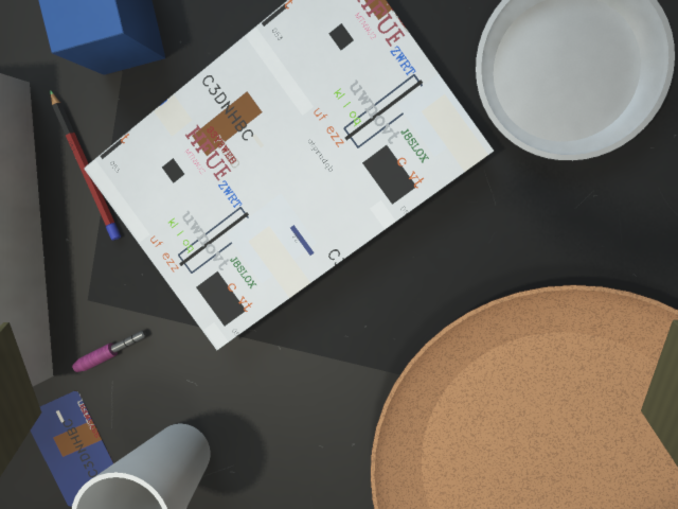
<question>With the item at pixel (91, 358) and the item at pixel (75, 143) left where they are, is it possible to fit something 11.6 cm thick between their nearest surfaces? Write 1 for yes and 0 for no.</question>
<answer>0</answer>
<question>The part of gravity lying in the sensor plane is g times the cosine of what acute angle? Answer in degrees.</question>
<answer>81</answer>
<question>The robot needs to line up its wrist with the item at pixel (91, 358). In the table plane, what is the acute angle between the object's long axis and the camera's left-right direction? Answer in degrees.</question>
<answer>27</answer>
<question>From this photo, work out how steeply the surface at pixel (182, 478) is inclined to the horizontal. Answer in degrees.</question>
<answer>84</answer>
